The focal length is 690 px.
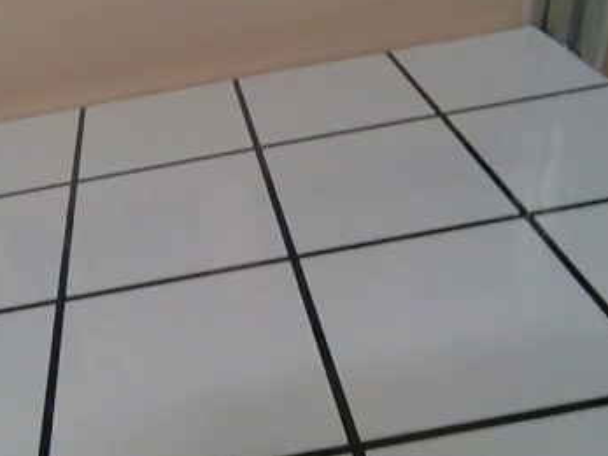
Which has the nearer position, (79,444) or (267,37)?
(79,444)

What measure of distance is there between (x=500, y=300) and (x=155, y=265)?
141mm

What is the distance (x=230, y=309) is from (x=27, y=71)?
0.29m

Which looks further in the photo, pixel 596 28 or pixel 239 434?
pixel 596 28

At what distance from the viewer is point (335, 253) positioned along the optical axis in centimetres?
29.5

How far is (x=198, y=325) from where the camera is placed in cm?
26.4

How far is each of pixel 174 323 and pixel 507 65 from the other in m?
0.27

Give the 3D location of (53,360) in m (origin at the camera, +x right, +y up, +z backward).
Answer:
(-0.096, -0.050, -0.253)

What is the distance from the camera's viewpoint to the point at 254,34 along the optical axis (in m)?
0.48

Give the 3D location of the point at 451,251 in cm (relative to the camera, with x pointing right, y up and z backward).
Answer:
(5.9, -1.0, -29.1)

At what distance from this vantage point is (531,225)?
0.993 feet

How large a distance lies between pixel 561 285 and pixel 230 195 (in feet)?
0.50

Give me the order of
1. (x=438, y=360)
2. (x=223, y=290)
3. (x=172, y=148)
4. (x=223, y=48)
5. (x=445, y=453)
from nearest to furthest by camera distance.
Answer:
1. (x=445, y=453)
2. (x=438, y=360)
3. (x=223, y=290)
4. (x=172, y=148)
5. (x=223, y=48)

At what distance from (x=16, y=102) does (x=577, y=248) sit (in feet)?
1.22

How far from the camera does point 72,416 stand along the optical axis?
0.23 m

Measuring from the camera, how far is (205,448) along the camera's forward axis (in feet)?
0.71

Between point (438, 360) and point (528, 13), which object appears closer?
point (438, 360)

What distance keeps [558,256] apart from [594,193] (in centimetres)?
5.0

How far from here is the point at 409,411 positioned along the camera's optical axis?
0.22 meters

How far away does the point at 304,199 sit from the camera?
0.33 metres

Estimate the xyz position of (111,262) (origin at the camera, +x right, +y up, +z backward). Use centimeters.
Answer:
(-8.6, -1.5, -30.1)

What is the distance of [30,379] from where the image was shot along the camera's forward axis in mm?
245

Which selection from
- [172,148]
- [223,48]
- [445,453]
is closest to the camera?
[445,453]
